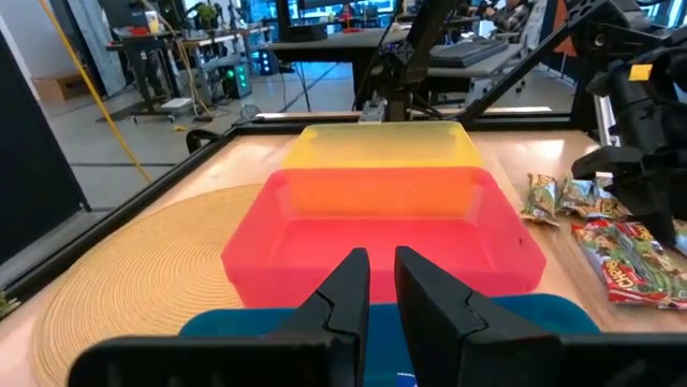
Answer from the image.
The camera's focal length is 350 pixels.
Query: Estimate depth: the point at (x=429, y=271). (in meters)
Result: 0.086 m
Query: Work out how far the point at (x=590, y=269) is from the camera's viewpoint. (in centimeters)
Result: 33.9 cm
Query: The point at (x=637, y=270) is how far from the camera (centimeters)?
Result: 30.3 cm
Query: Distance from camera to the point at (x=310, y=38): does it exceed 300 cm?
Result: No
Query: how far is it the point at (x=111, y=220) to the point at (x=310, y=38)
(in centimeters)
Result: 102.0 cm
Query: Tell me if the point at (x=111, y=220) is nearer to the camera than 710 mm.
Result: Yes
